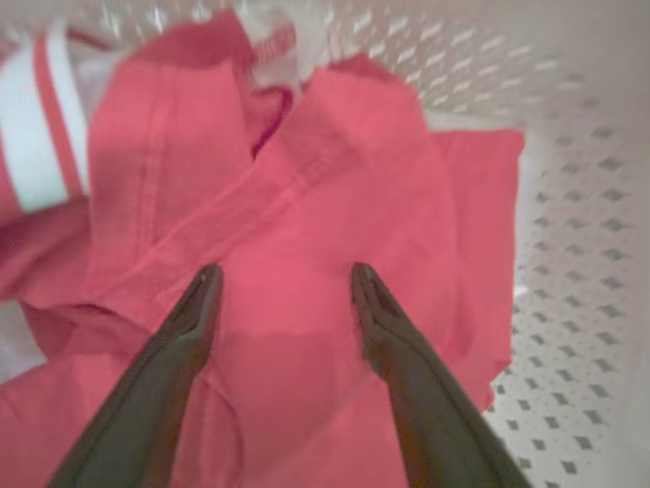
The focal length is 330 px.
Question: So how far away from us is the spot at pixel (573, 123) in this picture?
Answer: 0.139 m

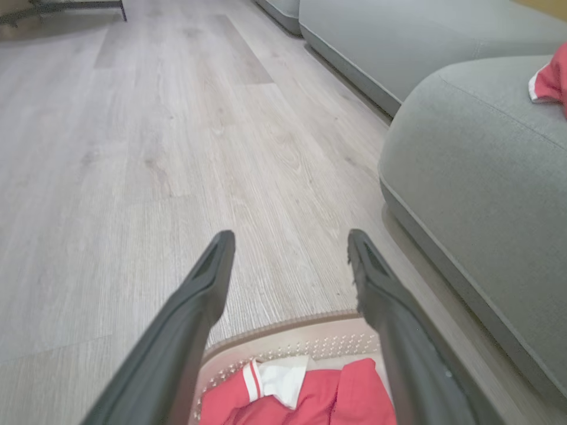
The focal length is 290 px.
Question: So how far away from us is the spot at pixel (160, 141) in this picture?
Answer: 0.876 m

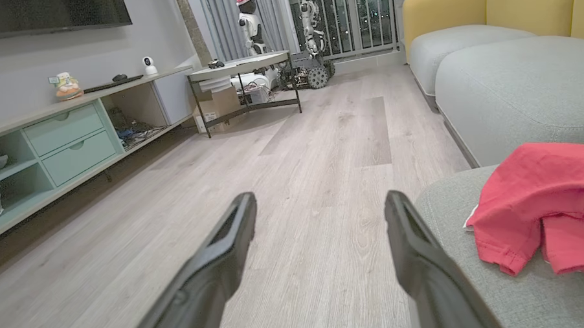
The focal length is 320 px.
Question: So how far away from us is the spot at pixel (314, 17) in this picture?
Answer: 3.180 m

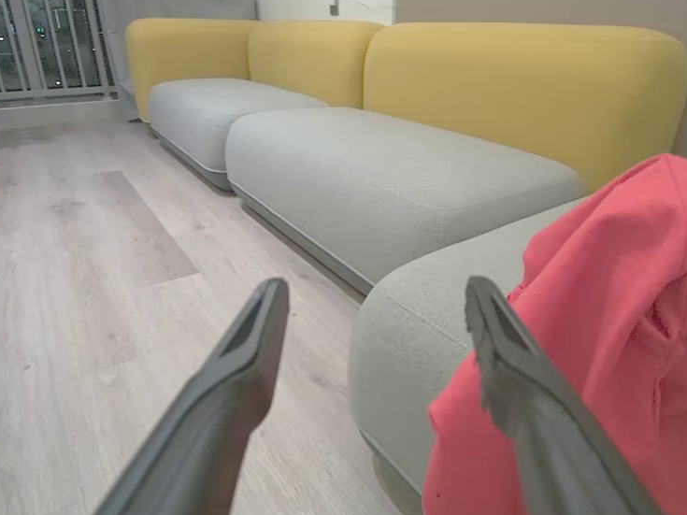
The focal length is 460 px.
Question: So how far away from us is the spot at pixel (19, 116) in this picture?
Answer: 3.049 m

